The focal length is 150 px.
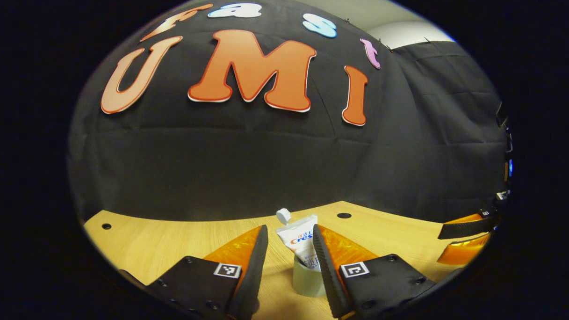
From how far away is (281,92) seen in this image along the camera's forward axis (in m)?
0.41

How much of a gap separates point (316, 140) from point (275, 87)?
0.24m

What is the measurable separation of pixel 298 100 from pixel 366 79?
0.45 meters

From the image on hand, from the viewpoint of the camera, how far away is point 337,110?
51.9 cm

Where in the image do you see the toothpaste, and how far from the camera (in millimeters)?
[300,241], 137 millimeters

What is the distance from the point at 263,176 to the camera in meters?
0.45

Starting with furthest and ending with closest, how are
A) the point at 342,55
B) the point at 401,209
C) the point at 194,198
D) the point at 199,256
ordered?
1. the point at 401,209
2. the point at 342,55
3. the point at 194,198
4. the point at 199,256

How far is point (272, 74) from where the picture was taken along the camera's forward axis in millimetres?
385

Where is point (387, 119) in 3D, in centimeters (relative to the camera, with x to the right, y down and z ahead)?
(57.4, -26.3, 66.5)

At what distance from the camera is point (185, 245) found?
247mm

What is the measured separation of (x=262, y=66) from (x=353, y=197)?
0.75 metres

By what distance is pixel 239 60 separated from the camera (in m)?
0.33

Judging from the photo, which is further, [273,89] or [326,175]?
[326,175]

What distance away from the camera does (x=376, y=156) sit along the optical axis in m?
0.67

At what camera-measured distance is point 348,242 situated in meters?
0.10

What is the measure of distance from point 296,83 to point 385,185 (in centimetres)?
70.2

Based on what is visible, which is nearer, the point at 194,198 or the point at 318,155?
the point at 194,198

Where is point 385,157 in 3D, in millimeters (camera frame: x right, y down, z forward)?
(530, -16, 664)
